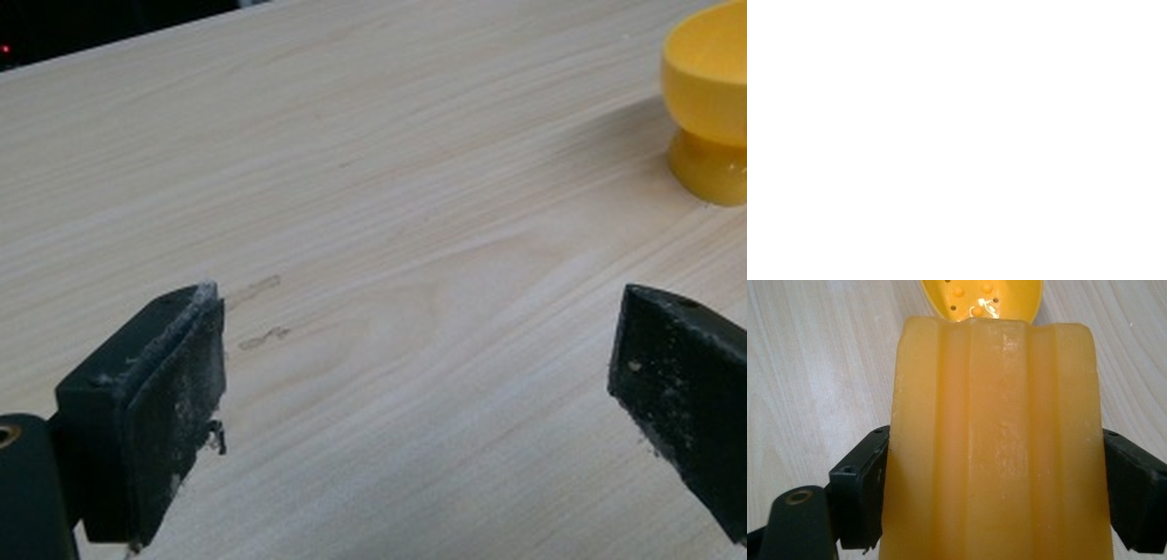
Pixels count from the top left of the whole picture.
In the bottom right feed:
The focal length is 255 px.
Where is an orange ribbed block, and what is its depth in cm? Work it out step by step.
Pixel: (993, 443)
Opposite edges: (889, 437), (1102, 437)
Size in the image = 1102 − 889 = 213 px
Physical size ≈ 6.7 cm
Distance = focal length × physical size ÷ size in the image = 255 × 6.7 ÷ 213 = 8.0 cm
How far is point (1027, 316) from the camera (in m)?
0.174
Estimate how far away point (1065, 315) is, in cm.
21.5
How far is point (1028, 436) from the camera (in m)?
0.079
